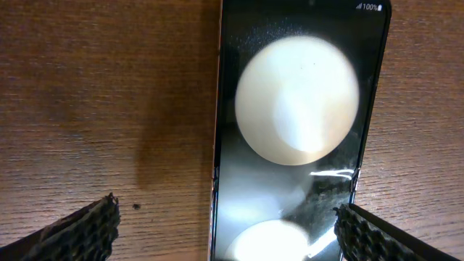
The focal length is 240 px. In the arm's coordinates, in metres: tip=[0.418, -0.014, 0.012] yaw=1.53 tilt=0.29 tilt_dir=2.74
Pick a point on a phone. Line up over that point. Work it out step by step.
Phone: at (303, 46)
Going straight down, the gripper lands at: (226, 197)
Gap right in the image: about 0.031 m
Gap up in the image: about 0.068 m
Image right, in the arm's axes = (cos(yaw), sin(yaw)) = (cos(1.53), sin(1.53)) = (0.041, 0.999)
Image up, in the arm's axes = (-sin(yaw), cos(yaw)) = (-0.999, 0.041)
Move = gap right * image right + gap up * image up = 0.031 * (0.041, 0.999) + 0.068 * (-0.999, 0.041) = (-0.067, 0.034) m
Target = tip + move = (0.418, -0.014) + (-0.067, 0.034) = (0.351, 0.020) m
Distance to move = sqrt((-0.067)^2 + 0.034^2) = 0.075 m
Lined up already (within 0.02 m)? 0.075 >= 0.02, so no
